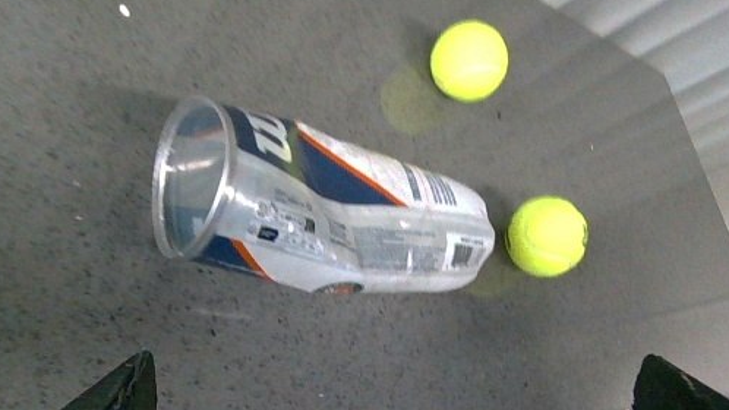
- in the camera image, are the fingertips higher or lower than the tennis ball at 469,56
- Lower.
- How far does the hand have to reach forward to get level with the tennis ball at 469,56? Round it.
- About 43 centimeters.
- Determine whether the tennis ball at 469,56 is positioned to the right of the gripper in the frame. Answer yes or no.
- Yes
